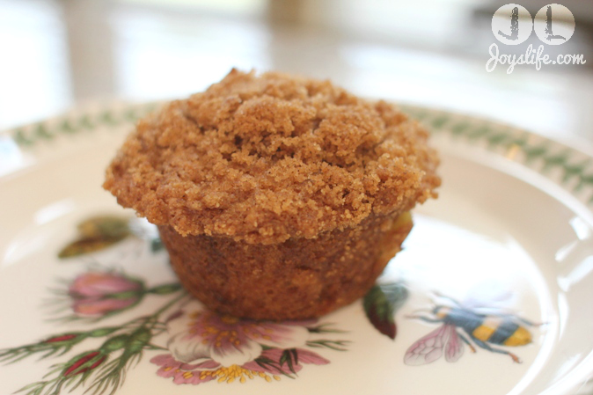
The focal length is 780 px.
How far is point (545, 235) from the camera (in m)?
0.227
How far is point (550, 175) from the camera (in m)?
0.240
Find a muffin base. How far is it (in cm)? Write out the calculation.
Pixel: (285, 268)
Endpoints: (179, 279), (399, 249)
Size in the image = √((399 − 179)² + (279 − 249)²) = 222 px
True size ≈ 5.5 cm
Distance from the camera = focal length × true size ÷ size in the image = 780 × 5.5 ÷ 222 = 19.3 cm
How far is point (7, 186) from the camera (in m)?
0.238
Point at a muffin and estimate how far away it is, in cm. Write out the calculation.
Pixel: (275, 191)
Endpoints: (104, 186), (434, 196)
Size in the image = √((434 − 104)² + (196 − 186)²) = 330 px
True size ≈ 8.0 cm
Distance from the camera = focal length × true size ÷ size in the image = 780 × 8.0 ÷ 330 = 18.9 cm
